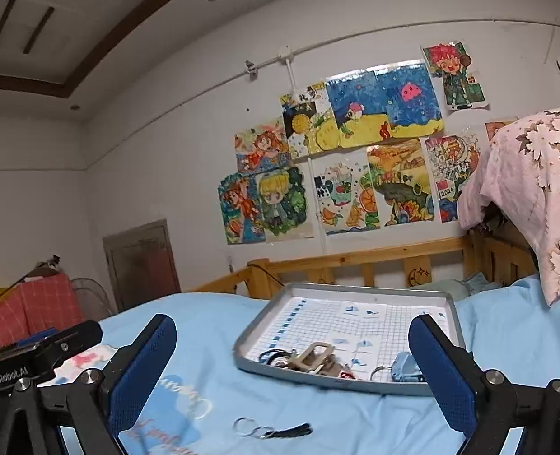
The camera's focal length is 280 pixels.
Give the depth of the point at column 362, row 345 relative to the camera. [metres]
0.410 m.

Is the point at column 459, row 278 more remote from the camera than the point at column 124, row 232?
No.

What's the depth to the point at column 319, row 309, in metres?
0.530 m.

